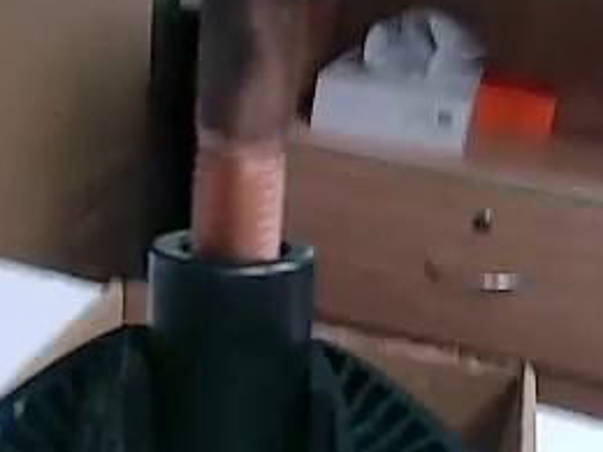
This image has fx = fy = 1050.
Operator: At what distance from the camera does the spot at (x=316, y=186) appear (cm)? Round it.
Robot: roughly 98cm
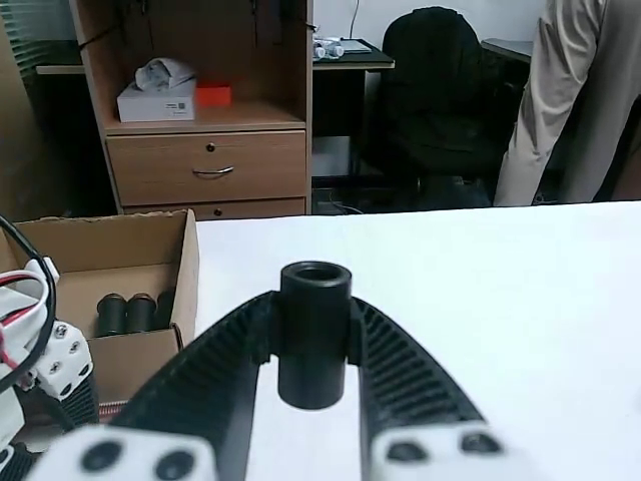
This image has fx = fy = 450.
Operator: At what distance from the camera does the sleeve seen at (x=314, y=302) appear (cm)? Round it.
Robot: roughly 12cm
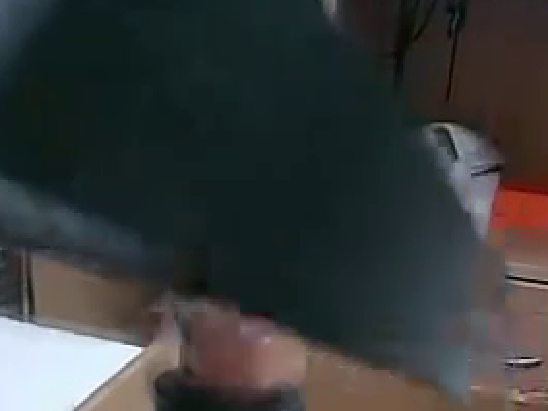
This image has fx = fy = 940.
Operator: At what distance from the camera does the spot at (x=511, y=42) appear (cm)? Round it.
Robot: roughly 111cm
